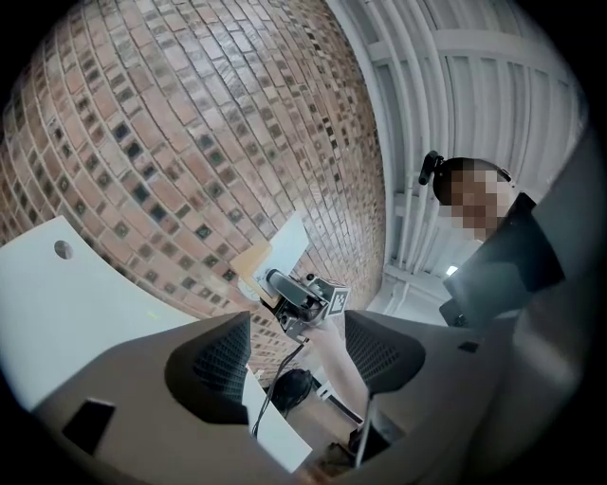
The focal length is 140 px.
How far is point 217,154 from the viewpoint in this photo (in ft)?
1.22

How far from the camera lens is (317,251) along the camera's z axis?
0.84m

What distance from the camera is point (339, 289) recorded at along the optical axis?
0.865 feet

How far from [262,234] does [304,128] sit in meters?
0.49

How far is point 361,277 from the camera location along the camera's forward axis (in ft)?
5.19

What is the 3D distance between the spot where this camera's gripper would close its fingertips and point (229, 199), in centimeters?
45.6

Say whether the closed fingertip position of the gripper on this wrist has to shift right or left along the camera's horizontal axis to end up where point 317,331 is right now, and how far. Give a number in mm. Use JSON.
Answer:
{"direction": "right", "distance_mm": 29}

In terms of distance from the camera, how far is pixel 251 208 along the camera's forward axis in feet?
1.67

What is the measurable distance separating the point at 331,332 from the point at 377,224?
1360 millimetres

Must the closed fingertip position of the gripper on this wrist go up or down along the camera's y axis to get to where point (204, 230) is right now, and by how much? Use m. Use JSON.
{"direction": "up", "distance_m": 0.081}

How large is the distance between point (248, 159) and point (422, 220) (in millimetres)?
1745

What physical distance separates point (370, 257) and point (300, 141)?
1437mm

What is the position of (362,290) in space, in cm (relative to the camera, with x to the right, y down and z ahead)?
(87.3, 70.8, 181.6)

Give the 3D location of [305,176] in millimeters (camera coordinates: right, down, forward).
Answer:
(29, -283, 616)

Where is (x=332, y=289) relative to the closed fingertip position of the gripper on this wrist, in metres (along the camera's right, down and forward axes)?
(0.055, 0.043, 0.150)

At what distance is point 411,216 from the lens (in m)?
1.41

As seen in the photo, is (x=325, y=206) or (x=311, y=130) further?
(x=325, y=206)

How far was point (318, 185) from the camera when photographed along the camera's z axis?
2.233ft

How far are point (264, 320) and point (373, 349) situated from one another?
2.746 ft

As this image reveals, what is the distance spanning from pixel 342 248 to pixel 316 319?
2.804 feet

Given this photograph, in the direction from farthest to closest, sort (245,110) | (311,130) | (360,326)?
(311,130), (245,110), (360,326)

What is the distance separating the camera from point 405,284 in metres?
1.98

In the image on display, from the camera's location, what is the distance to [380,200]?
124.9 centimetres

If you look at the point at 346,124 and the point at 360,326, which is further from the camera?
the point at 346,124

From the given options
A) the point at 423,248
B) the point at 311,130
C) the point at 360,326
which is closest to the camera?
the point at 360,326

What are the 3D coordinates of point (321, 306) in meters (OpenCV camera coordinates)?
(0.040, 0.125, 0.249)

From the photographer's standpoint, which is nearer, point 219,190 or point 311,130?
point 219,190
